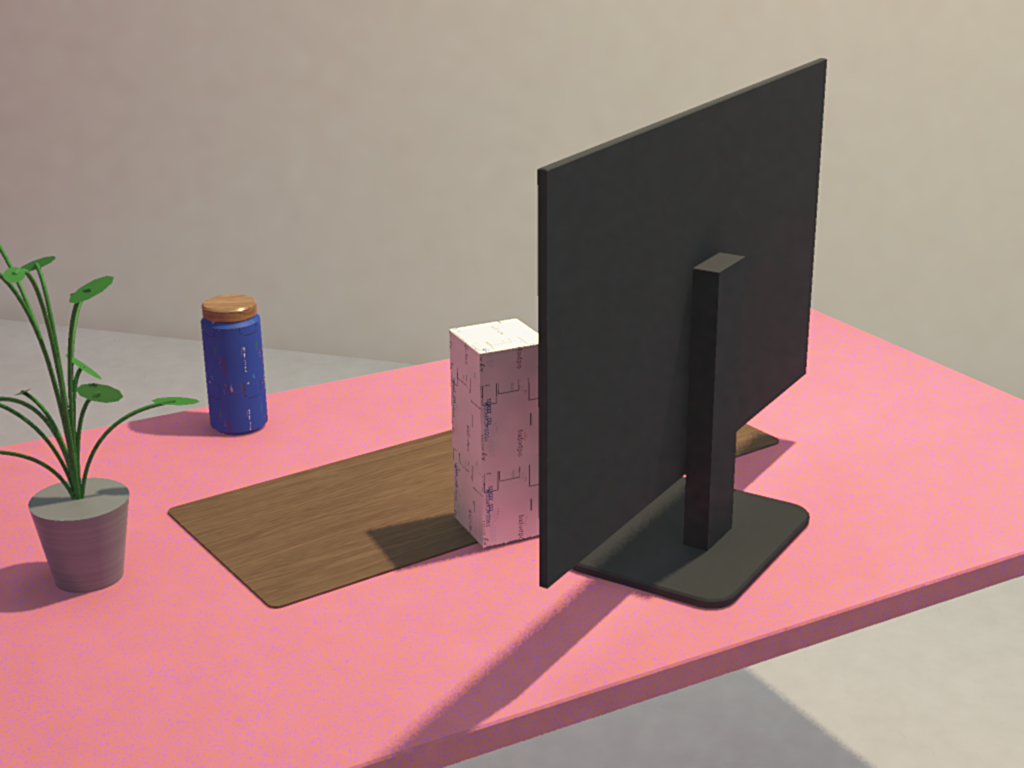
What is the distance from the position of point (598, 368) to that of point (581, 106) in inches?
104.60

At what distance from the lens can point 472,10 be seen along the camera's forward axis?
3734 millimetres

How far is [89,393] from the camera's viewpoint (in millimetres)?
1303

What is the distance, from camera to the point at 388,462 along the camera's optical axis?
62.24 inches

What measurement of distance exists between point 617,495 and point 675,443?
11.0 cm

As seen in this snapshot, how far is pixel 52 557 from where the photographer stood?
1.32 metres

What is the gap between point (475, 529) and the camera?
1.41 m

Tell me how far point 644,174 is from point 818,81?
14.67 inches

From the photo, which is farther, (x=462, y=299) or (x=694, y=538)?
(x=462, y=299)

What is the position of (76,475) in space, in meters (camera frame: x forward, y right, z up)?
(1.320, -0.388, -0.082)

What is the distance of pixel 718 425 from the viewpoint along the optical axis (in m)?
1.34

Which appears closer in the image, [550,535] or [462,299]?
[550,535]

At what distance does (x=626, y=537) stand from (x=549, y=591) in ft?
0.37

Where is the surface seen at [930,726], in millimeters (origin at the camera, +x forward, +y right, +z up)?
(2512, 711, -582)

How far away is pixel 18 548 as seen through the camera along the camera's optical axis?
4.636 ft

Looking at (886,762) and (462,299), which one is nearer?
(886,762)

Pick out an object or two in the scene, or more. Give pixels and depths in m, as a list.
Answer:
- box [495, 430]: 1.361 m

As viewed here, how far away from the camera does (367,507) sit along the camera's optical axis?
1.48 meters
